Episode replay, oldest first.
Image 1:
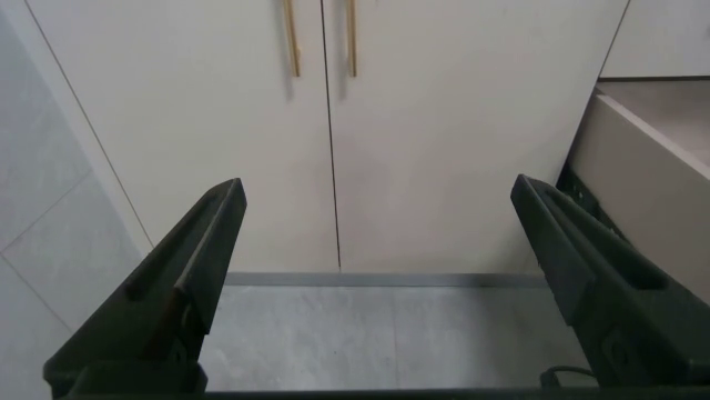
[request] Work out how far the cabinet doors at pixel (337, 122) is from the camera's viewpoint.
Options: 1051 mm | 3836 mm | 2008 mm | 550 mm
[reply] 550 mm
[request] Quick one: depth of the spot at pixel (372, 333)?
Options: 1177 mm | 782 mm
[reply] 782 mm
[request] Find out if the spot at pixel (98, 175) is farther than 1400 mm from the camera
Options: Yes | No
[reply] No
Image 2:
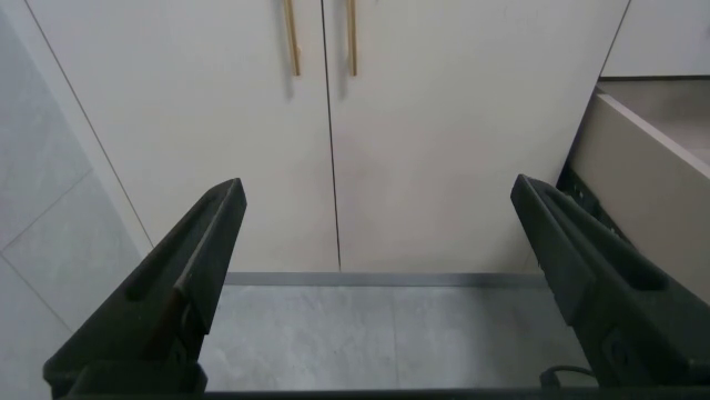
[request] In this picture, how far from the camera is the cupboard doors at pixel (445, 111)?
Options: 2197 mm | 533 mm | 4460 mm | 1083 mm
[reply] 533 mm
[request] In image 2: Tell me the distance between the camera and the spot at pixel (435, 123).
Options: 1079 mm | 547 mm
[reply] 547 mm
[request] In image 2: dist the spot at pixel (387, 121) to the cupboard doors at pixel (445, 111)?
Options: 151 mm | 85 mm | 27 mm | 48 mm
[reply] 85 mm
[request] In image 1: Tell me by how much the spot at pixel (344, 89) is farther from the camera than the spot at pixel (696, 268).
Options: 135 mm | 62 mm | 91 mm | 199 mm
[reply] 135 mm
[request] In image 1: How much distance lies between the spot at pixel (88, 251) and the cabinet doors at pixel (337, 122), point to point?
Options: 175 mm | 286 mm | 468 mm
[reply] 468 mm
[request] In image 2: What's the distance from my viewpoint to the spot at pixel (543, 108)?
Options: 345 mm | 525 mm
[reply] 525 mm
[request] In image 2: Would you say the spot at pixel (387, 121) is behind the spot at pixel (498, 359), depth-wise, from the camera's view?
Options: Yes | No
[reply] No
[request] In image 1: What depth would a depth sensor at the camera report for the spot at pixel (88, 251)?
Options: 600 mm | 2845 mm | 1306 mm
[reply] 600 mm
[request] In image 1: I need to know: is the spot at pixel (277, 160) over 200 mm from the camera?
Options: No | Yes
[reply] Yes
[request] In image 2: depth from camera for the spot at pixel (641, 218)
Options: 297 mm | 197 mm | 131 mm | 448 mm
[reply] 448 mm
